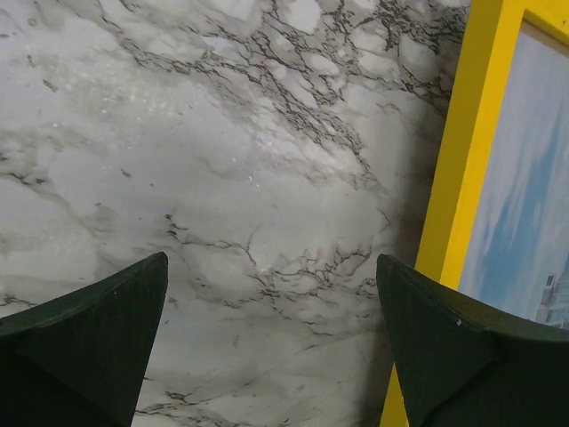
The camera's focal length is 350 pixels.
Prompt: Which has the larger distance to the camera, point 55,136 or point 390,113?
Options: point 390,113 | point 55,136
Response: point 390,113

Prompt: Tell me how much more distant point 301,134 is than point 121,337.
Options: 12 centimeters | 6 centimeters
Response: 12 centimeters

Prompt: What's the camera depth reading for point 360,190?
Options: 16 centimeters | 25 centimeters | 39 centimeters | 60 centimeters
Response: 25 centimeters

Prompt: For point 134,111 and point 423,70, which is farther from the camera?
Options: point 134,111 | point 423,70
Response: point 423,70

